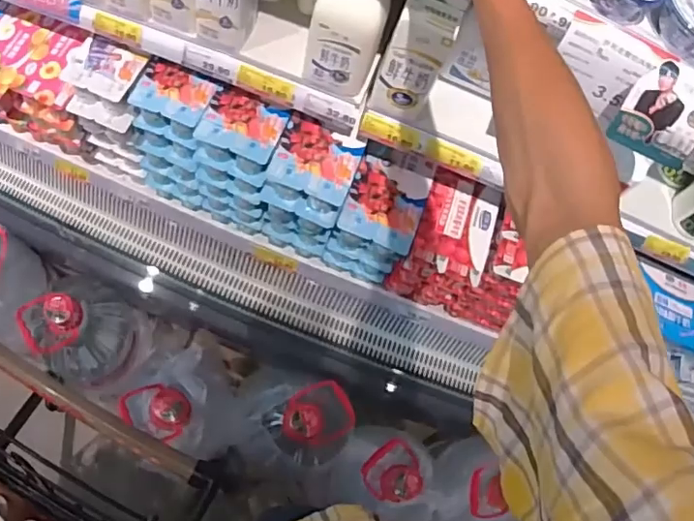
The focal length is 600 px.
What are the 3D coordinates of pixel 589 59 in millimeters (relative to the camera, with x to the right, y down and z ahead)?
(277, -214, 599)

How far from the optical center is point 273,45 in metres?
0.85

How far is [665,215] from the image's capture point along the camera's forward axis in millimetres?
926

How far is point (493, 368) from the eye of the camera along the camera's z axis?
1.116 ft

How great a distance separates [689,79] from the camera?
1.818ft

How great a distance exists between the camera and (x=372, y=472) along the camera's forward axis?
1.10 metres

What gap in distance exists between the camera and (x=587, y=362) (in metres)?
0.26

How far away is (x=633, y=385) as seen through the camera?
9.46 inches

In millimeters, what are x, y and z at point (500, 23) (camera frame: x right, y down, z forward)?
(118, -172, 407)

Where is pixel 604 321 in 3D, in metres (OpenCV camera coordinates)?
(0.125, 0.032, 0.269)

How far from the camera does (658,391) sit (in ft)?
0.78

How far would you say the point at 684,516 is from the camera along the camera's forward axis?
18.7 cm
